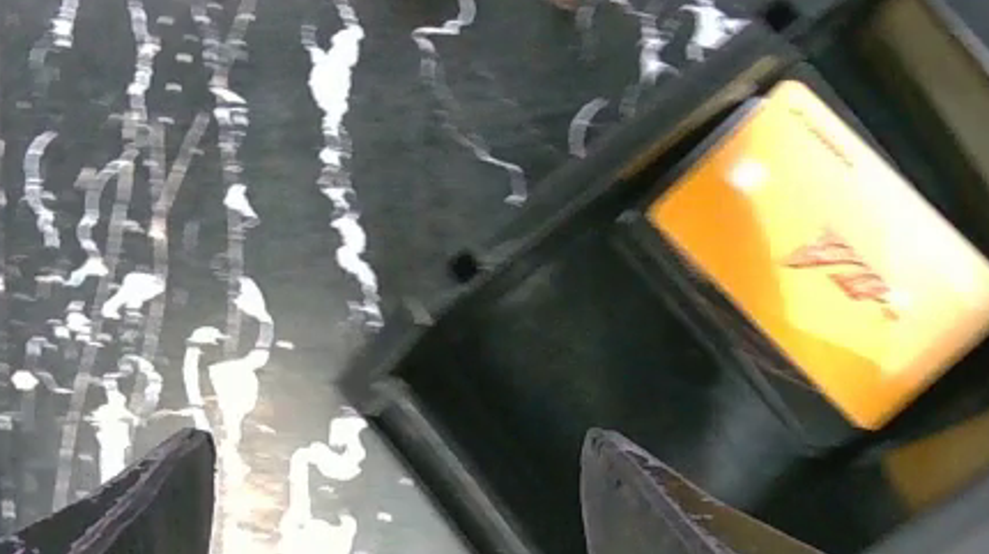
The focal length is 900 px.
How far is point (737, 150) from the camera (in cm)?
25.0
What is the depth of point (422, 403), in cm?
25.6
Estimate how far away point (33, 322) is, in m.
0.320
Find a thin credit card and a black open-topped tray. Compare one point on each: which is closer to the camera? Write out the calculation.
Thin credit card: pixel (794, 214), depth ≈ 24.7 cm
Black open-topped tray: pixel (557, 334), depth ≈ 28.6 cm
Depths: 24.7 < 28.6
Closer to the camera: thin credit card
